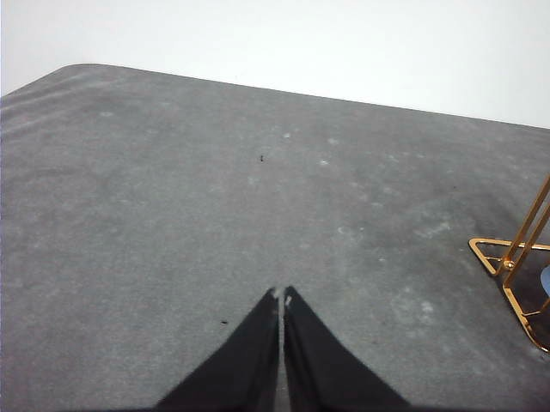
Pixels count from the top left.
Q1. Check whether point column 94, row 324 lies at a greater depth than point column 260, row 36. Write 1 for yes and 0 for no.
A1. 0

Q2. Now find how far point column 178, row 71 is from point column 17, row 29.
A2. approx. 11 inches

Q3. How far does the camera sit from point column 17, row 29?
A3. approx. 26 inches

